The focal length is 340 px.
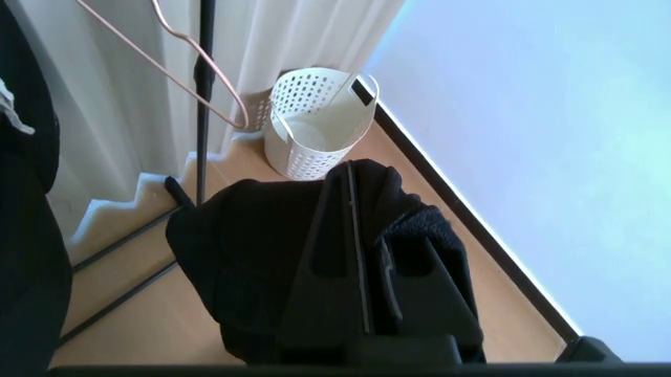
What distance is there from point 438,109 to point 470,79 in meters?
0.20

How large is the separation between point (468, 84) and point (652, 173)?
65.6 cm

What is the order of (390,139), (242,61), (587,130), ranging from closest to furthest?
(242,61)
(587,130)
(390,139)

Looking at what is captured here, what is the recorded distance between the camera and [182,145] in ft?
3.90

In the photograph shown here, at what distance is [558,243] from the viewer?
140.5 centimetres

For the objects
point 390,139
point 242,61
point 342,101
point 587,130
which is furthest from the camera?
point 390,139

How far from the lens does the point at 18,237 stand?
1.261 feet

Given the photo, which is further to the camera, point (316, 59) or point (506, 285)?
point (506, 285)

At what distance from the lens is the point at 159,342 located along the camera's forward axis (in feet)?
3.53

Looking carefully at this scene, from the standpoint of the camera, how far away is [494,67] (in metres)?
1.24

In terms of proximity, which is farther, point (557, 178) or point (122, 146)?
point (557, 178)

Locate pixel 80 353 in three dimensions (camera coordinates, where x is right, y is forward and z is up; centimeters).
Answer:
(-74.2, 100.1, -48.8)

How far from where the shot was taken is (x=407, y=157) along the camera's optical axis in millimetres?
1759

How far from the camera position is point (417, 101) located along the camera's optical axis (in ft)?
5.11

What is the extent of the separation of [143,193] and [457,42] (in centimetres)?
129.8

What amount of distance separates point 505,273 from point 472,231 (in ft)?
0.81

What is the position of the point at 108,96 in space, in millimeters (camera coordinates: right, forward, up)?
(-536, 817, 219)

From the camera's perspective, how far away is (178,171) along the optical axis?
49.10 inches

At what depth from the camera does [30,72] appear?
0.53 meters

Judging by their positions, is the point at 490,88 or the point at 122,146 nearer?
the point at 122,146

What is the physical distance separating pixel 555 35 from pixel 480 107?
1.153ft

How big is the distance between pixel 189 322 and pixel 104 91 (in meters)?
0.75

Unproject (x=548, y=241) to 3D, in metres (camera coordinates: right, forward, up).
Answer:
(0.910, 1.431, -0.224)
